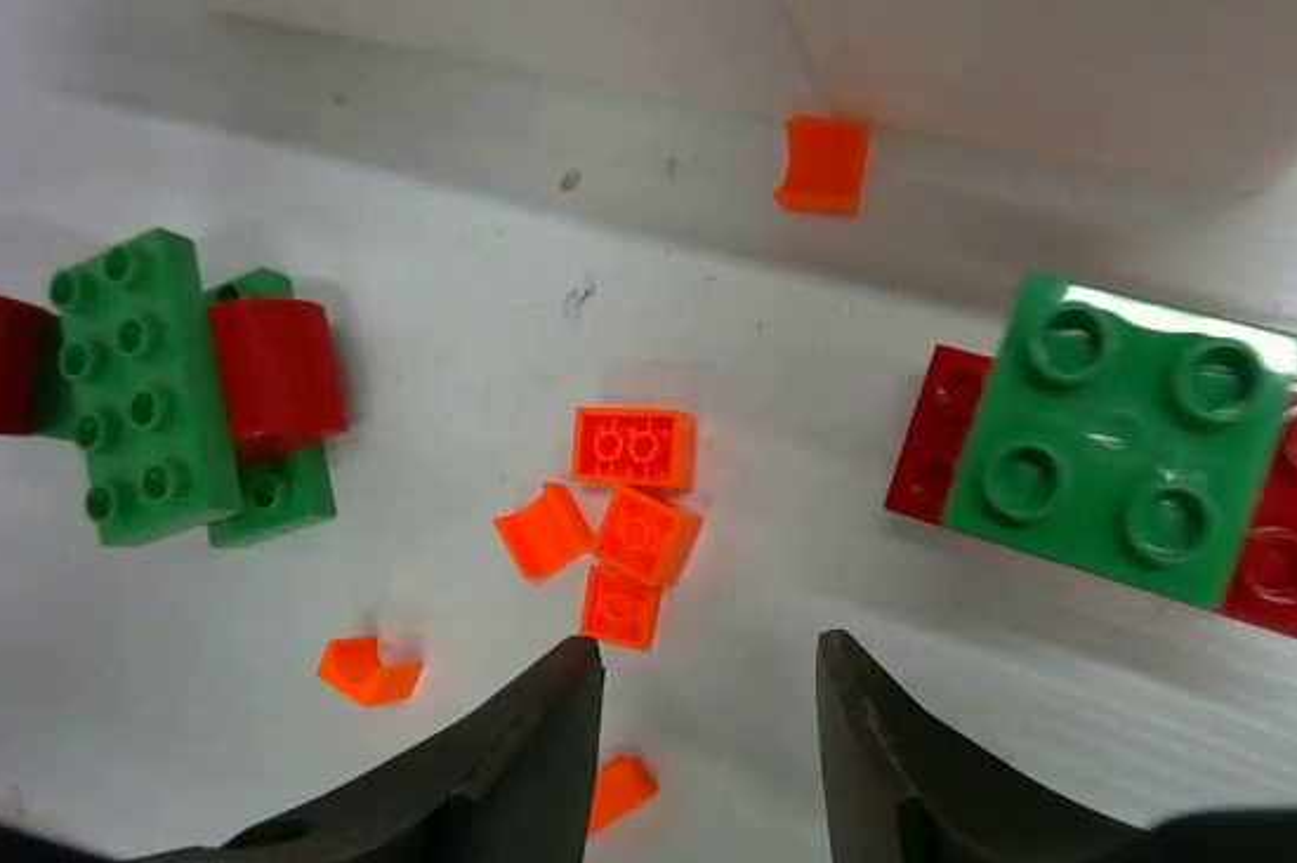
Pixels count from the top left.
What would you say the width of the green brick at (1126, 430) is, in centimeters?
approx. 3.1 centimeters

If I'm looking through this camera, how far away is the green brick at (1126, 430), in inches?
approx. 4.1 inches

